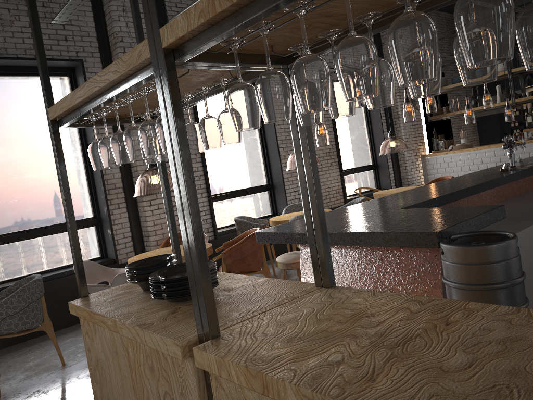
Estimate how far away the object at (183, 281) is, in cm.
209.6
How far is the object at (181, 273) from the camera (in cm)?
209.6
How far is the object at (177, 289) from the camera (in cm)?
209.7
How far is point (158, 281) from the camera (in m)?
2.078
